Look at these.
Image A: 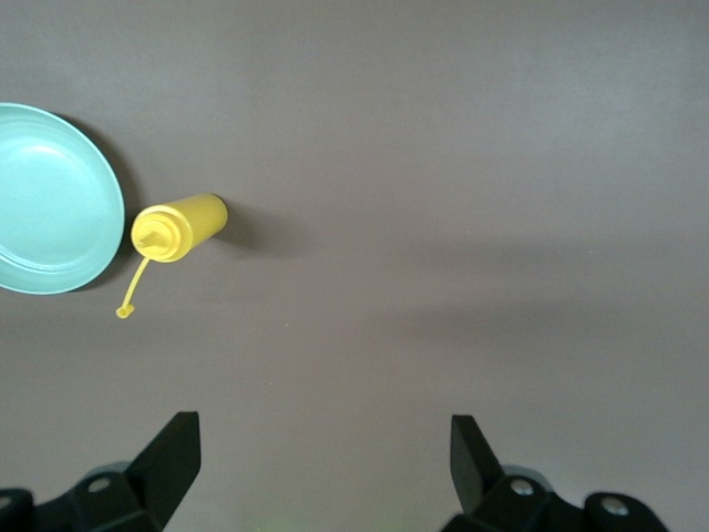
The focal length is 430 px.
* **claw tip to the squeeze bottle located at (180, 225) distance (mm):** 248
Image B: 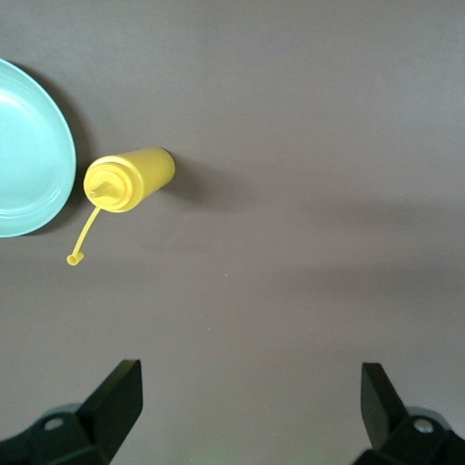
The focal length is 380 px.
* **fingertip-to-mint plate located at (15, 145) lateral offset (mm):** left by 285
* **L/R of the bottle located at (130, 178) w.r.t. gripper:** left
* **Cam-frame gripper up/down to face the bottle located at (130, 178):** up
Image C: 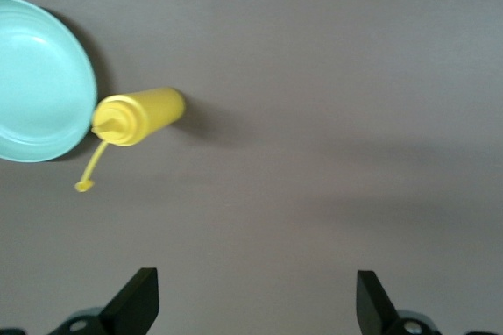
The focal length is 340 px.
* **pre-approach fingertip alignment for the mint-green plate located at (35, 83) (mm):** left by 303, then up by 118
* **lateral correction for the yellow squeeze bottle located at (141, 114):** left
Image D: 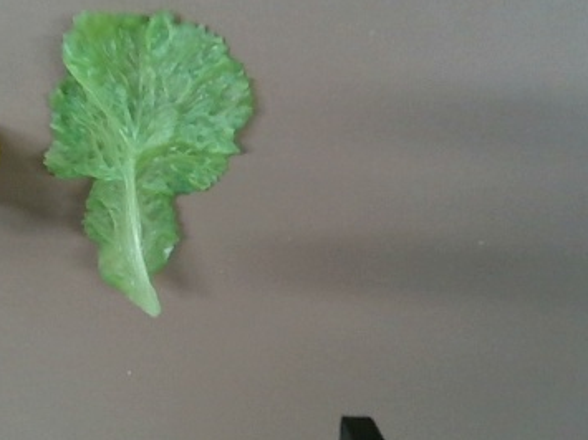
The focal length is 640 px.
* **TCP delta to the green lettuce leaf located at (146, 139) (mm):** left by 17, then up by 69, then forward by 211
